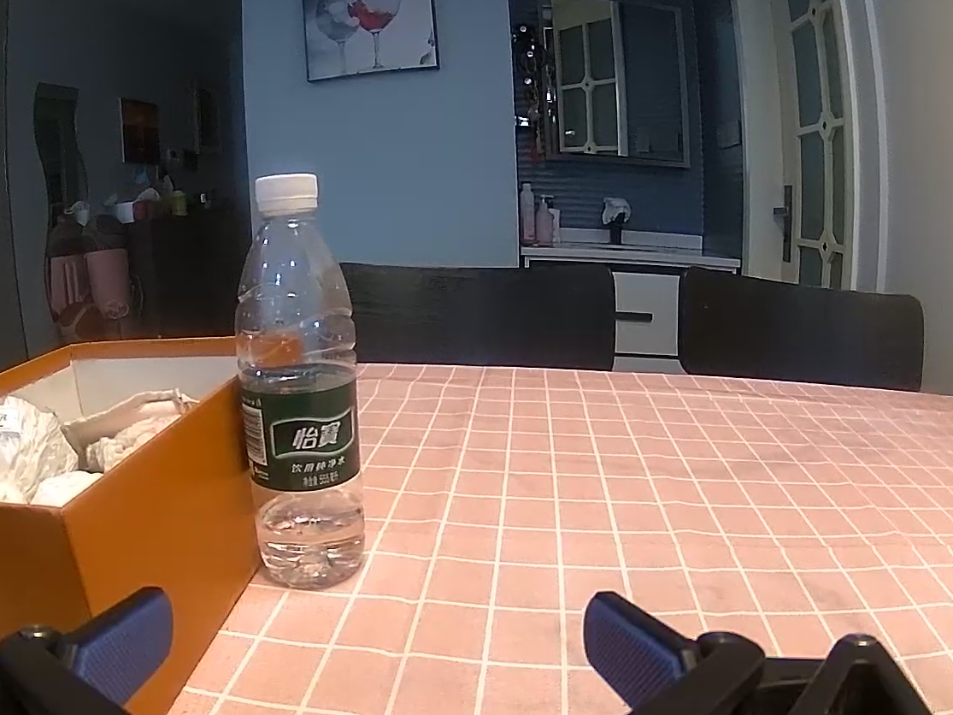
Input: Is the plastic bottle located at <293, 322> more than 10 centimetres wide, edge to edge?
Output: No.
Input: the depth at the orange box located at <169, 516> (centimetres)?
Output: 27.1 centimetres.
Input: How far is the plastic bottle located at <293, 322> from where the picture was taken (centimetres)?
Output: That's 31.1 centimetres.
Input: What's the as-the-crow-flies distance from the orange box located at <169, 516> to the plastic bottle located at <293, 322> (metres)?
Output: Roughly 0.112 metres.
